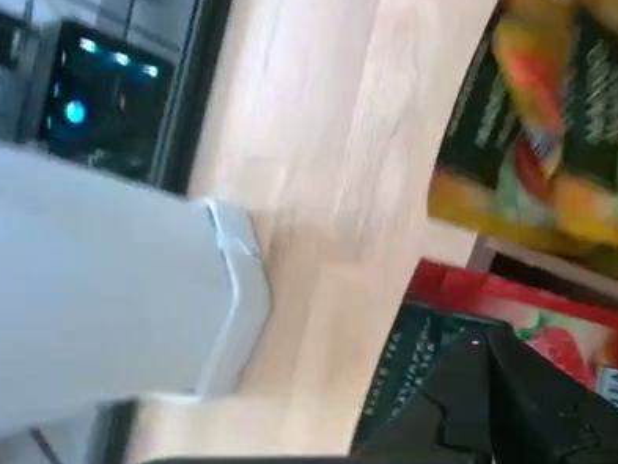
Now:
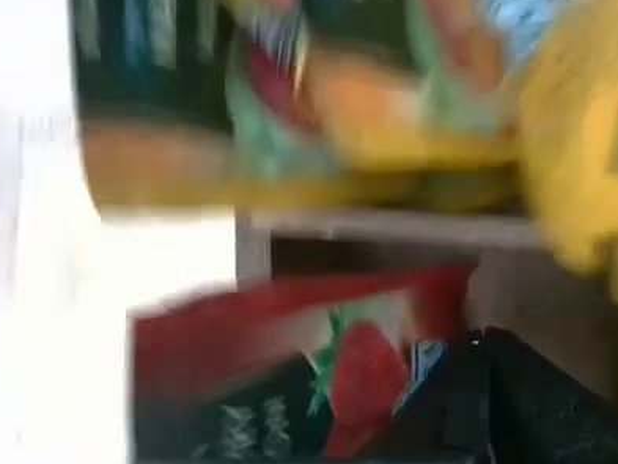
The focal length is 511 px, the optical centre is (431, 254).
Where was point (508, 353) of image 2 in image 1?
on the gripper
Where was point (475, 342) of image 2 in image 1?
on the gripper
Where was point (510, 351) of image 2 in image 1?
on the gripper
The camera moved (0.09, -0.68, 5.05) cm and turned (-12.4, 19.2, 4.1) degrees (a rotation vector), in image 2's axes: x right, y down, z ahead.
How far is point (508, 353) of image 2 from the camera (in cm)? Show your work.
Same point in image 1: it moves with the camera, so can't triangulate
Estimated depth ≈ 9.1 cm
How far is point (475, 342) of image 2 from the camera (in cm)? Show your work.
Same point in image 1: it moves with the camera, so can't triangulate
Estimated depth ≈ 9.8 cm
